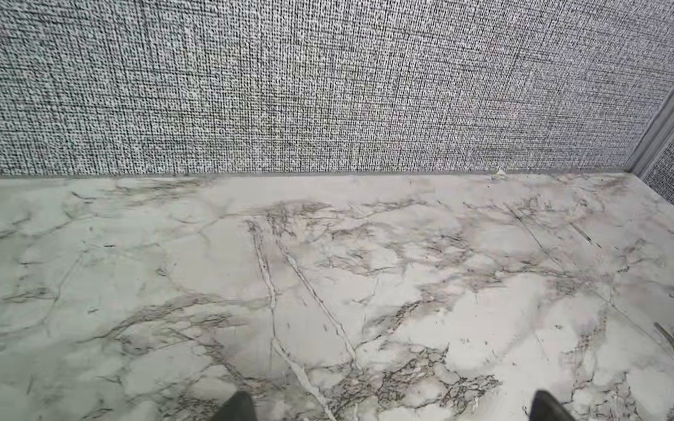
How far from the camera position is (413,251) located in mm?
437

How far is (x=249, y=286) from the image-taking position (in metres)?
0.38

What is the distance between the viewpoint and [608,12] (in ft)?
1.68

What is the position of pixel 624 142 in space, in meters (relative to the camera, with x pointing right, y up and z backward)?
(0.615, 0.137, -0.683)

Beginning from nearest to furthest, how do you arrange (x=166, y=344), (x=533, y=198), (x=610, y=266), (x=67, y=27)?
(x=166, y=344)
(x=67, y=27)
(x=610, y=266)
(x=533, y=198)

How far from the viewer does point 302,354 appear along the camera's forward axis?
12.95 inches

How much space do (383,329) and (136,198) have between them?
12.49 inches

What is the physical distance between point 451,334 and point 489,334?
4.4 cm

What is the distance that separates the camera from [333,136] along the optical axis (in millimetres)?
548

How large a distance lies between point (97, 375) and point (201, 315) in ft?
0.26

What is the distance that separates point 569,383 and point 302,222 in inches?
13.06

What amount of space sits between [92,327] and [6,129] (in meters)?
0.27

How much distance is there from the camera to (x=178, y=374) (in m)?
0.31

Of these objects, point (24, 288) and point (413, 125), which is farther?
point (413, 125)

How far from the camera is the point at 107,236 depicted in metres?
0.41

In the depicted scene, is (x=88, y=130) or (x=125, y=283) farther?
(x=88, y=130)

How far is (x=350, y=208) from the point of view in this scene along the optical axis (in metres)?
0.49

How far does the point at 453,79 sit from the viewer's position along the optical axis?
534 millimetres

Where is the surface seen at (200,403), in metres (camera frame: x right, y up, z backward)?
(-0.101, -0.138, -0.293)

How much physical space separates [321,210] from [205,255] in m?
0.15

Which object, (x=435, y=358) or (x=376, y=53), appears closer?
(x=435, y=358)

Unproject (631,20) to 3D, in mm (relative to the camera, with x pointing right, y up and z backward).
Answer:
(486, 296, -525)

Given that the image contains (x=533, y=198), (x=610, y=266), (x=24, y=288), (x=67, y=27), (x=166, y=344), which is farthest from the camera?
(x=533, y=198)
